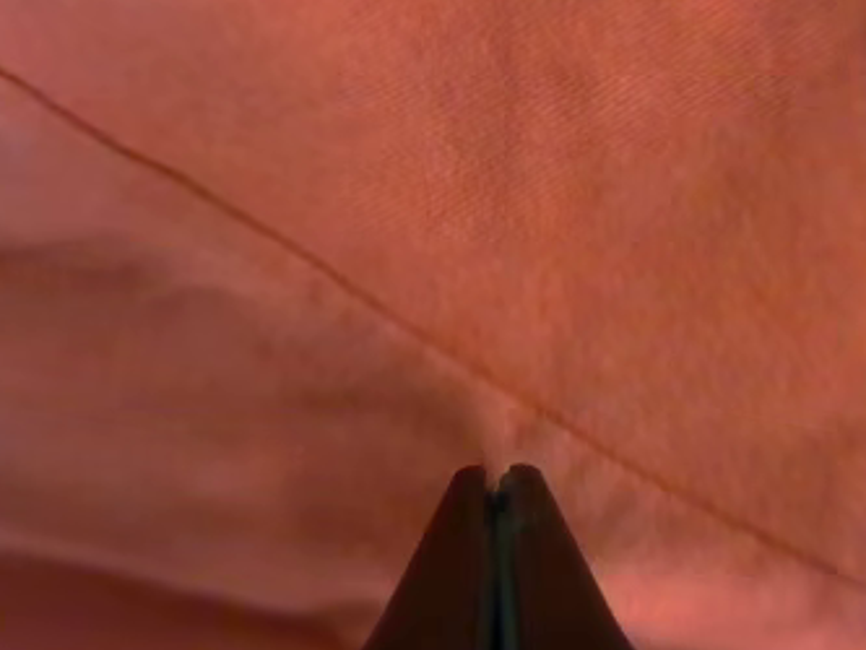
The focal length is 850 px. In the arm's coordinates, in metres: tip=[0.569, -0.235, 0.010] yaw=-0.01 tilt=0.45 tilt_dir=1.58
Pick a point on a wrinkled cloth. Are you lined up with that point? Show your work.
Wrinkled cloth: pixel (664, 118)
Spot straight below the gripper: (501, 481)
Error right in the image ≈ 0.020 m
Error up in the image ≈ 0.045 m
Image right, in the arm's axes = (cos(yaw), sin(yaw)) = (cos(-0.01), sin(-0.01)) = (1.000, -0.010)
Image up, in the arm's axes = (-sin(yaw), cos(yaw)) = (0.010, 1.000)
Move = error right * image right + error up * image up = 0.020 * (1.000, -0.010) + 0.045 * (0.010, 1.000) = (0.020, 0.045) m
Target = tip + move = (0.569, -0.235) + (0.020, 0.045) = (0.589, -0.190) m
Distance to move = sqrt(0.020^2 + 0.045^2) = 0.049 m
Lined up (within 0.02 m)? 0.049 >= 0.02, so no
